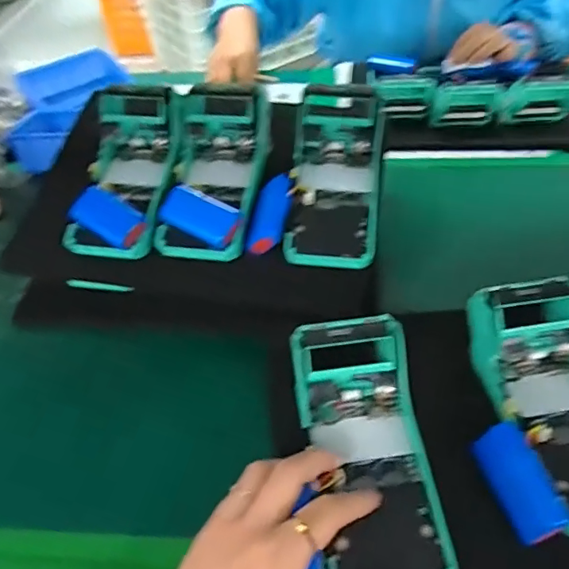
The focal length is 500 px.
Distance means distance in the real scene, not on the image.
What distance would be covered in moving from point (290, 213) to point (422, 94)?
1.130 ft

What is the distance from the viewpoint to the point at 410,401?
0.36 meters

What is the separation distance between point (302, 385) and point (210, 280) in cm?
20.4

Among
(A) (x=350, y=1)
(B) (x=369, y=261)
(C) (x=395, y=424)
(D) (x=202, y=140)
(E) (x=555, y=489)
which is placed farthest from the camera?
(A) (x=350, y=1)

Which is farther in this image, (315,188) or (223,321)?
(223,321)

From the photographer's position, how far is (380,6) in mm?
825

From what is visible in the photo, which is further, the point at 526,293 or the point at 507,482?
the point at 526,293

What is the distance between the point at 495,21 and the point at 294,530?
82.2 cm

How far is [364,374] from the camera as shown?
1.171ft

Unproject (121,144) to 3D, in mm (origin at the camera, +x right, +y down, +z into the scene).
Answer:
(-164, -141, 505)

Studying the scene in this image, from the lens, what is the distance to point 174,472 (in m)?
0.50

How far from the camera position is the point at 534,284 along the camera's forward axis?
0.38 m

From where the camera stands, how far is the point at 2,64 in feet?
2.55

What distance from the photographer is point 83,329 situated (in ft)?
1.65

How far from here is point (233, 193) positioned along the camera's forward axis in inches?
18.70

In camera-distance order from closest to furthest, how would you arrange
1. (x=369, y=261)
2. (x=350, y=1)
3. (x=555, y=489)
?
(x=555, y=489)
(x=369, y=261)
(x=350, y=1)

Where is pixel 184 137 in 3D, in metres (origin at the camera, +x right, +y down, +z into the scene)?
(-0.096, -0.141, 0.486)

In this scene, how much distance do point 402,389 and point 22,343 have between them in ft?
1.20

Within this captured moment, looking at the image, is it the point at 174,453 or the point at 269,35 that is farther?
the point at 269,35

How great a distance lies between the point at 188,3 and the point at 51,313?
5.846 feet

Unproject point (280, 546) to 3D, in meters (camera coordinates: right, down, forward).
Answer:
(-0.002, 0.140, 0.270)

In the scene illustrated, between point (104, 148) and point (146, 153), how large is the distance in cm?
4.1

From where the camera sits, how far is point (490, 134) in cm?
69.2
